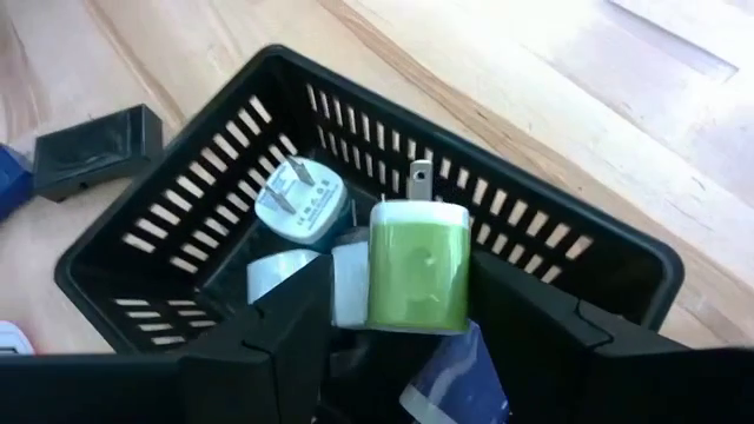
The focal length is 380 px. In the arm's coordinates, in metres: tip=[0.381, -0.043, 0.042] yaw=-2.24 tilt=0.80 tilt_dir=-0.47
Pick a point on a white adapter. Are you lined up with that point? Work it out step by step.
White adapter: at (299, 206)
Going straight down, the gripper lands at: (413, 277)
Gap right in the image: about -0.042 m
Gap up in the image: about 0.032 m
Image right, in the arm's axes = (cos(yaw), sin(yaw)) = (cos(-2.24), sin(-2.24)) = (-0.620, -0.784)
Image up, in the arm's axes = (-sin(yaw), cos(yaw)) = (0.784, -0.620)
Move = gap right * image right + gap up * image up = -0.042 * (-0.620, -0.784) + 0.032 * (0.784, -0.620) = (0.051, 0.013) m
Goal = tip + move = (0.381, -0.043) + (0.051, 0.013) = (0.432, -0.030) m
Distance to move = sqrt(0.051^2 + 0.013^2) = 0.053 m
Lined up (within 0.02 m)? 0.053 >= 0.02, so no
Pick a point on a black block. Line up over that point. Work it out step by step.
Black block: at (98, 152)
Going straight down, the gripper lands at: (413, 277)
Gap right in the image: about -0.159 m
Gap up in the image: about 0.078 m
Image right, in the arm's axes = (cos(yaw), sin(yaw)) = (cos(-2.24), sin(-2.24)) = (-0.620, -0.784)
Image up, in the arm's axes = (-sin(yaw), cos(yaw)) = (0.784, -0.620)
Move = gap right * image right + gap up * image up = -0.159 * (-0.620, -0.784) + 0.078 * (0.784, -0.620) = (0.160, 0.076) m
Goal = tip + move = (0.381, -0.043) + (0.160, 0.076) = (0.541, 0.033) m
Distance to move = sqrt(0.160^2 + 0.076^2) = 0.177 m
Lined up before the move (within 0.02 m)? 0.177 >= 0.02, so no
